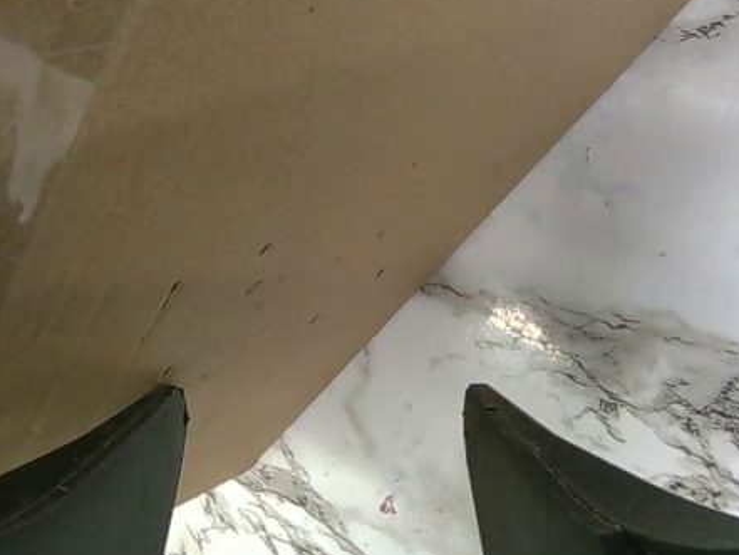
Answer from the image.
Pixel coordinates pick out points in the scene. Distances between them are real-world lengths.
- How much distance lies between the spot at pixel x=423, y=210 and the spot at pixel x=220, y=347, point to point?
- 6.6 centimetres
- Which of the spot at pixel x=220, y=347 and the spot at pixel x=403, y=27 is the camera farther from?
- The spot at pixel x=220, y=347
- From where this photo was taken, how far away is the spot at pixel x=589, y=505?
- 8.0 centimetres
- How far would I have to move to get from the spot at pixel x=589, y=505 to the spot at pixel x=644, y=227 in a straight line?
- 13.1 centimetres
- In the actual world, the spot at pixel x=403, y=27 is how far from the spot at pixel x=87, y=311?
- 7.3 centimetres
